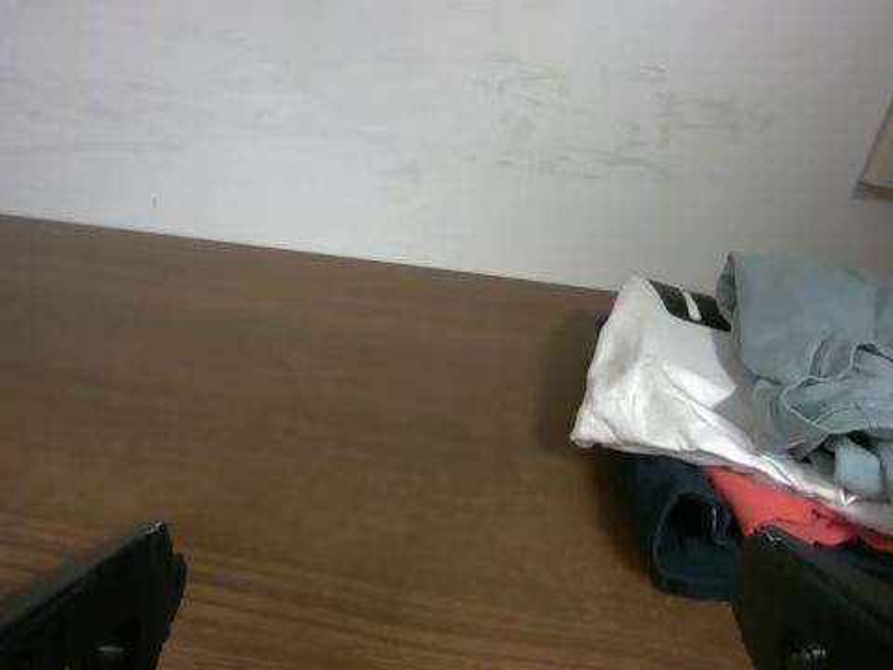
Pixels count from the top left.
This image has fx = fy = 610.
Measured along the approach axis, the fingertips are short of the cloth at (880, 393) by 17cm.
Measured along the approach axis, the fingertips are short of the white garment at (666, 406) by 21cm.
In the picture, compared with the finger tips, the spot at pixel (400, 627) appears lower.
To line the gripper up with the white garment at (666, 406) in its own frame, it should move 11cm right and 10cm down.
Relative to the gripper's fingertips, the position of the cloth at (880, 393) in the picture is higher.
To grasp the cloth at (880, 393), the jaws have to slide right.
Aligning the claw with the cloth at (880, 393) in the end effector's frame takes 20cm right and 7cm down.
